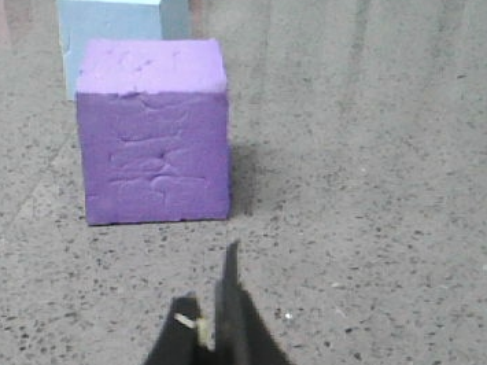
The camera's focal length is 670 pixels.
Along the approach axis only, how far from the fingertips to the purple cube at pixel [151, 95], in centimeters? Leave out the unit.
14.8

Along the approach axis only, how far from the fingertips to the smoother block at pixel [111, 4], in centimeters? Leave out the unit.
26.9

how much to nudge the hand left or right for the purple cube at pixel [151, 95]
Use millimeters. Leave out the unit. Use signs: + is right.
-22

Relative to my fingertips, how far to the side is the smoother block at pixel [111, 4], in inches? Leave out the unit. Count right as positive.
-2.1

